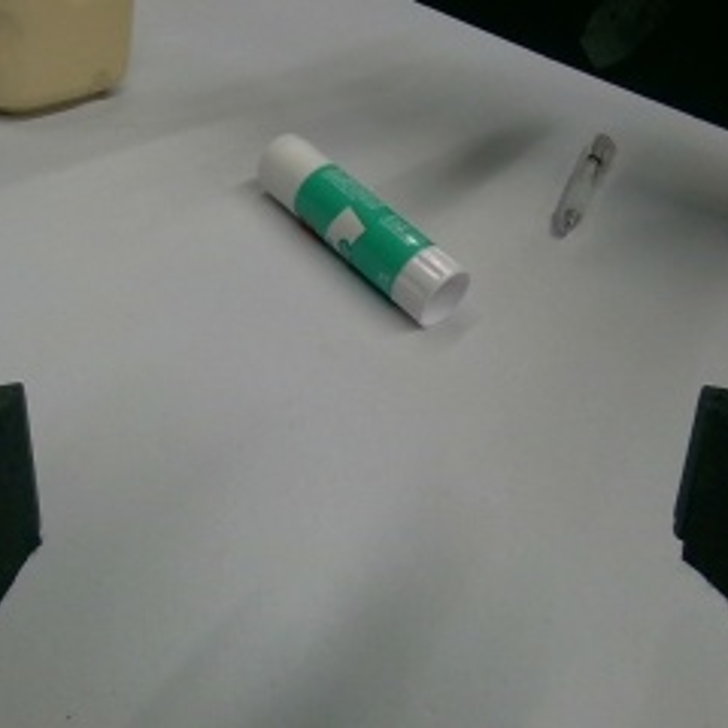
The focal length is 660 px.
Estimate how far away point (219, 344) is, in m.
0.209
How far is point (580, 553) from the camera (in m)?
0.182
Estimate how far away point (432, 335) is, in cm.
23.7
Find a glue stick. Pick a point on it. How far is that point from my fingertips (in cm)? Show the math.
Where the fingertips would meet: at (353, 408), depth ≈ 11.4 cm
Glue stick: at (383, 247), depth ≈ 23.2 cm
Forward = object depth − fingertip depth = 23.2 − 11.4 = 11.8 cm
Right of the fingertips ≈ 2.1 cm
Down from the fingertips ≈ -4.9 cm
Straight-line distance = √(forward² + right² + down²) = √(11.8² + 2.1² + (-4.9)²) = 12.9 cm
